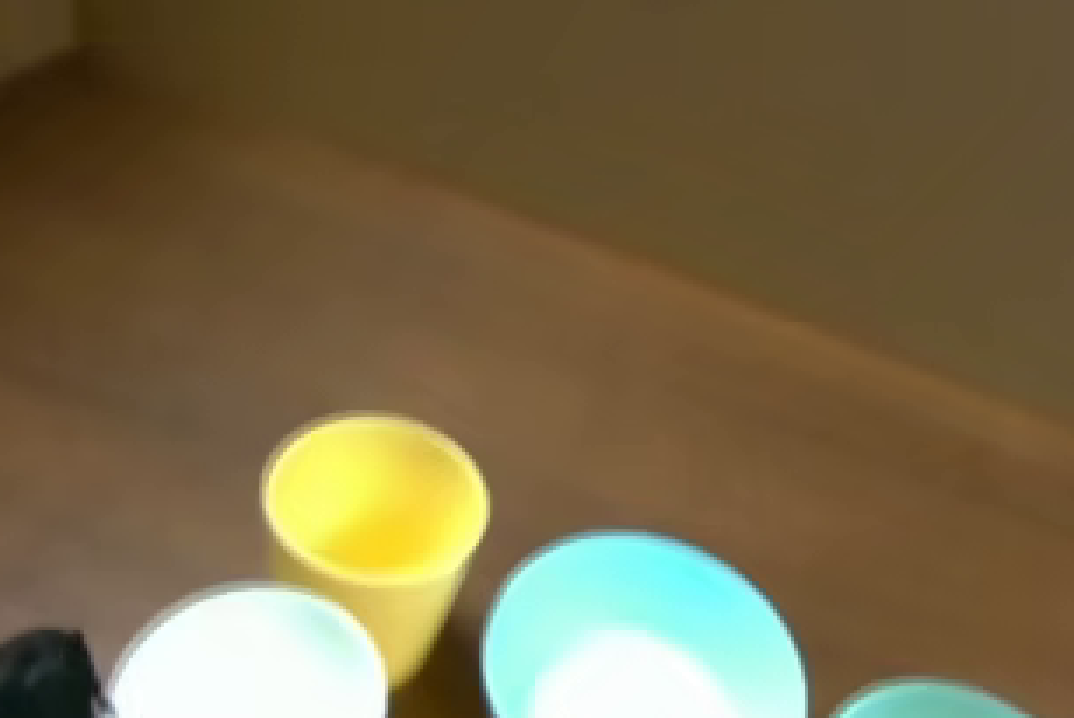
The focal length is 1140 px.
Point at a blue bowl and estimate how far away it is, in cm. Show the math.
Position in the image: (641, 663)
Edges: (491, 702), (799, 655)
Size in the image = √((799 - 491)² + (702 - 655)²) = 312 px
True size ≈ 11.7 cm
Depth = focal length · true size / size in the image = 1140 · 11.7 / 312 = 42.8 cm
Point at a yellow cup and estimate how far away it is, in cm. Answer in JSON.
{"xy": [372, 492], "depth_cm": 43.3}
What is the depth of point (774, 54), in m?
0.616
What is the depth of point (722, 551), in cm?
52.7
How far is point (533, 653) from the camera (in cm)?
44.4
